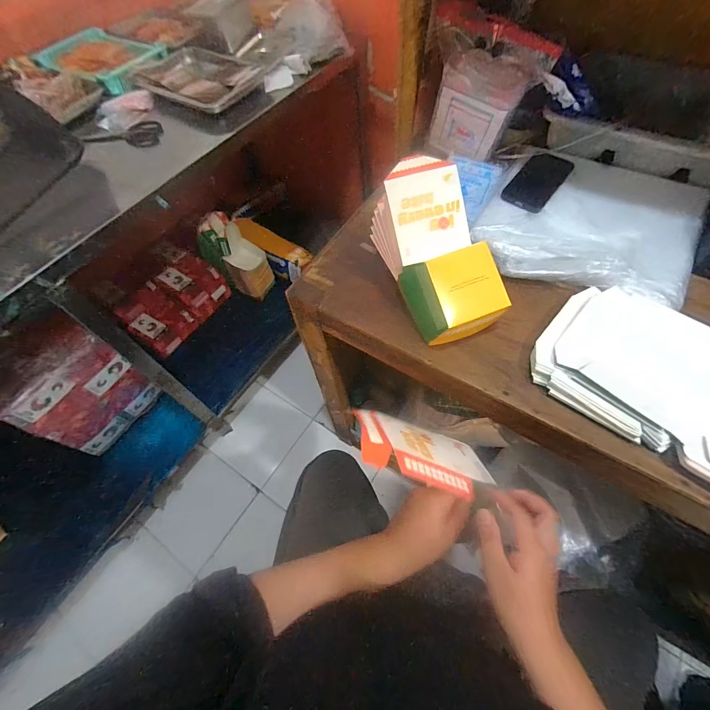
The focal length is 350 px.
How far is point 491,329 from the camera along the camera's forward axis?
486 mm

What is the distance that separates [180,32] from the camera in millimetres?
875

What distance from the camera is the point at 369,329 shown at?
1.664ft

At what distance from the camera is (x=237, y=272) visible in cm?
120.0

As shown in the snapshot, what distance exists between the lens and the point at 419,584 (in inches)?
13.82

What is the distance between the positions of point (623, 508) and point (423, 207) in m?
0.747

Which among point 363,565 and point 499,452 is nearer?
point 363,565

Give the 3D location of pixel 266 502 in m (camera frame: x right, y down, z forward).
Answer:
(-0.287, 0.478, 1.128)

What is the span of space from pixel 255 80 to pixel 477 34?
475 millimetres

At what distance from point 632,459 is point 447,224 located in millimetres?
354

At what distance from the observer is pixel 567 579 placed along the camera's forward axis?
2.322ft

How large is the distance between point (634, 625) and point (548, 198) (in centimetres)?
84.6

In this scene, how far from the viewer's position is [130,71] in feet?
2.382

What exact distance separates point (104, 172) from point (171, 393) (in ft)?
2.188

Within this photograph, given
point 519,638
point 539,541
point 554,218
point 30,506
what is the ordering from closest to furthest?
1. point 519,638
2. point 539,541
3. point 554,218
4. point 30,506

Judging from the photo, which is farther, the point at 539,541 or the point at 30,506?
the point at 30,506

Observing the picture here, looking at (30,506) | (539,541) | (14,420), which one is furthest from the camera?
(30,506)

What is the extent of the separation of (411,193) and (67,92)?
2.645ft

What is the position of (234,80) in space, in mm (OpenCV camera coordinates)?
(-253, -577, 730)

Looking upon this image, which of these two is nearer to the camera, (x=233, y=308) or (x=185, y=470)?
(x=185, y=470)

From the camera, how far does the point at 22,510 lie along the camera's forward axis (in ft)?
3.167

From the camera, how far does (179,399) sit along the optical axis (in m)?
1.138

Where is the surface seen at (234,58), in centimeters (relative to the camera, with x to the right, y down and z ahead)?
(-29.0, -71.3, 83.7)
